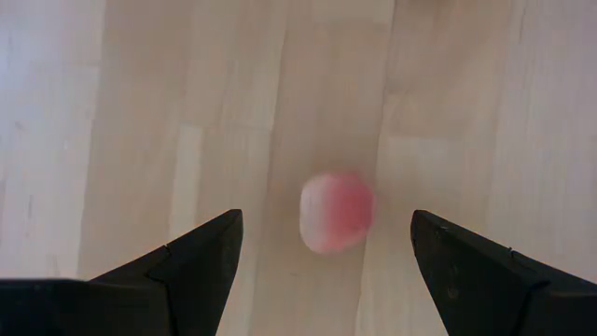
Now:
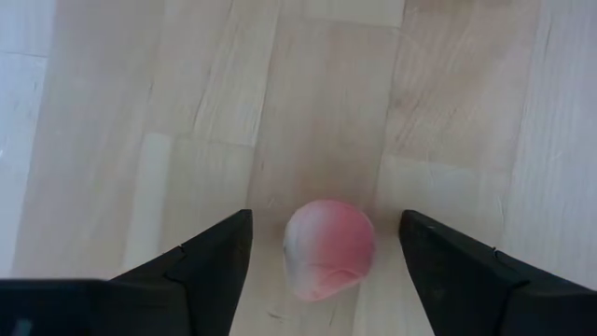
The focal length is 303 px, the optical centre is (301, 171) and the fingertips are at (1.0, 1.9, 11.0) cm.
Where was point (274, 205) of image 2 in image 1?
[291, 178]
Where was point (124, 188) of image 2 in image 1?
[165, 172]
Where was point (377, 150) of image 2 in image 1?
[376, 129]
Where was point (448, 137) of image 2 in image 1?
[437, 116]
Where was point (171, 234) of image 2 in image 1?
[206, 209]
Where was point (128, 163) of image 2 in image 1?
[167, 152]
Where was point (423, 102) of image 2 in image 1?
[414, 87]
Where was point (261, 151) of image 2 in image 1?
[277, 135]
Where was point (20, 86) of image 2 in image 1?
[79, 92]
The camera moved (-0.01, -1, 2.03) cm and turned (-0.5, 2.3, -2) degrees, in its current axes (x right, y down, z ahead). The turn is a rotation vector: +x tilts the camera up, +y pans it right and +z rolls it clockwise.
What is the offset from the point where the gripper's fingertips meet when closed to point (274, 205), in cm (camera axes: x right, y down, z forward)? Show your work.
In image 1: (291, 178)
Lens distortion: small
Without the rotation = (291, 178) rotated by (0.5, -2.3, 2) degrees = (279, 175)
Shift in y = 175 − 205 = -30 px
Pixels from centre = 175 − 171 = 4 px
Depth = (focal length × move down − pixels from centre × move ahead) / shift = (303 × (-1) − 4 × 2.03) / (-30) = (-303 − 8.12) / (-30) = -311.12 / (-30) = 10.4 cm
Right of the camera = (x − centre x) × depth / focal length = (274 − 301) × 10.4 / 303 = -0.9 cm
Down from the camera = (y − centre y) × depth / focal length = (205 − 171) × 10.4 / 303 = 1.2 cm
From the fingertips = (right, down, depth) − fingertips = (-0.9, 1.2, 10.4) − (1.0, 1.9, 11.0) = (-1.9, -0.7, -0.6) cm
Between the fingers? yes
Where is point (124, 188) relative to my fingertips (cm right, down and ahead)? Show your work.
In image 1: (165, 172)
Lens distortion: small
Without the rotation = (165, 172) rotated by (0.5, -2.3, 2) degrees = (150, 164)
Shift in x = 150 − 124 = 26 px
Pixels from centre = 150 − 301 = -151 px
Depth = (focal length × move right − pixels from centre × move ahead) / shift = (303 × (-0.01) − (-151) × 2.03) / 26 = (-3.03 − (-306.53)) / 26 = 303.5 / 26 = 11.7 cm
Right of the camera = (x − centre x) × depth / focal length = (124 − 301) × 11.7 / 303 = -6.8 cm
Down from the camera = (y − centre y) × depth / focal length = (188 − 171) × 11.7 / 303 = 0.7 cm
From the fingertips = (right, down, depth) − fingertips = (-6.8, 0.7, 11.7) − (1.0, 1.9, 11.0) = (-7.8, -1.2, 0.7) cm
Between the fingers? no
